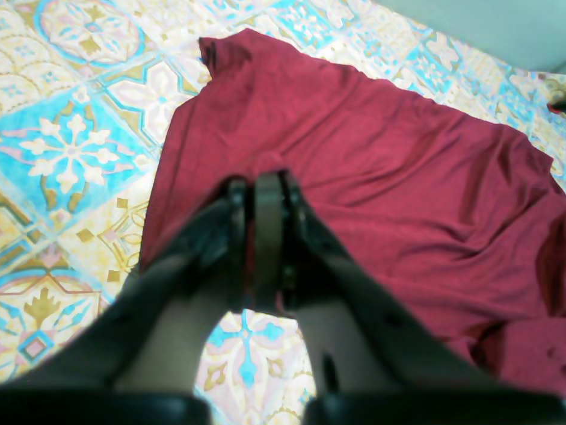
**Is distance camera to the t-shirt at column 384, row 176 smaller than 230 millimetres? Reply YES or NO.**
NO

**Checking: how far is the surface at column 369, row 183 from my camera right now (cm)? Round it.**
approximately 36 centimetres

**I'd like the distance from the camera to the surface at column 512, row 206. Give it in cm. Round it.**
approximately 46 centimetres

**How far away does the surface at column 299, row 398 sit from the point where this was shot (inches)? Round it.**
approximately 9 inches

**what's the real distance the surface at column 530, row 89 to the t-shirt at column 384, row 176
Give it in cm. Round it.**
approximately 60 centimetres

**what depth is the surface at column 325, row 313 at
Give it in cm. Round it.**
approximately 8 centimetres

